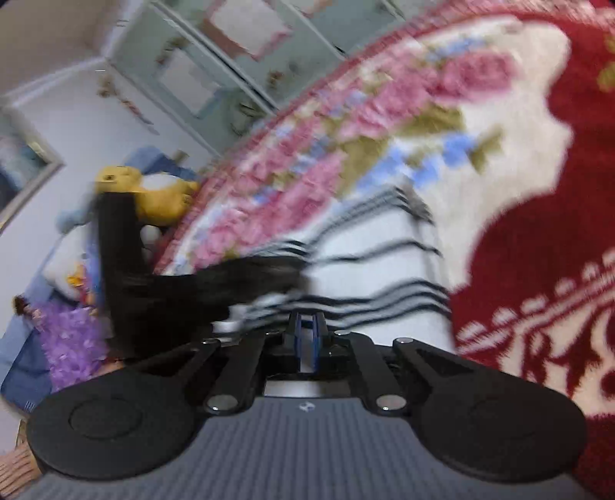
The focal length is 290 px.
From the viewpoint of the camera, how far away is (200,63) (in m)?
1.961

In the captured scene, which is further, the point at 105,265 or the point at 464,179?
the point at 464,179

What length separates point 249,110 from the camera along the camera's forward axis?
2.296 meters

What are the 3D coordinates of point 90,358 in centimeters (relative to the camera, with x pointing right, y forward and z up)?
(-85.9, 83.0, -42.4)

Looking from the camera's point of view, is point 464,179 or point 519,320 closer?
point 519,320

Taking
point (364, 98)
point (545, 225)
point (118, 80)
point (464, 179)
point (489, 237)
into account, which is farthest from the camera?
point (118, 80)

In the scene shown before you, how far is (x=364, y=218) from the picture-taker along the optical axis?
208mm

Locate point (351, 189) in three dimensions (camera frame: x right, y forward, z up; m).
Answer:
(0.057, 0.365, 0.080)

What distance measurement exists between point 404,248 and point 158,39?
2813 mm

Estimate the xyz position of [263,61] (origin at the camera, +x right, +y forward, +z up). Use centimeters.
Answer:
(-36.2, 195.5, 154.2)

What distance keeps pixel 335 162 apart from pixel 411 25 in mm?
837

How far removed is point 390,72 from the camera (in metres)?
0.574

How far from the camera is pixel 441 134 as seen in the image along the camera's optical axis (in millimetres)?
296

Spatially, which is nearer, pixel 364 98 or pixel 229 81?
pixel 364 98

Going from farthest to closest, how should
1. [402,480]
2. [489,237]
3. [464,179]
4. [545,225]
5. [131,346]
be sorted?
[464,179], [489,237], [545,225], [131,346], [402,480]

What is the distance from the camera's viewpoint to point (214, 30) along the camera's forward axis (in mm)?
1742

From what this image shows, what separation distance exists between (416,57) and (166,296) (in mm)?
699

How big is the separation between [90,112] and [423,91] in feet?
7.947

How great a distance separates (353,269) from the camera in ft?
0.616

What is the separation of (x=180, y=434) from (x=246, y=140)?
1551mm

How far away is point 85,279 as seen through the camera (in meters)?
0.956

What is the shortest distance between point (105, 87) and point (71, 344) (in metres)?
2.146

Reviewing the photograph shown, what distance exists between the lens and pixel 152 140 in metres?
2.060
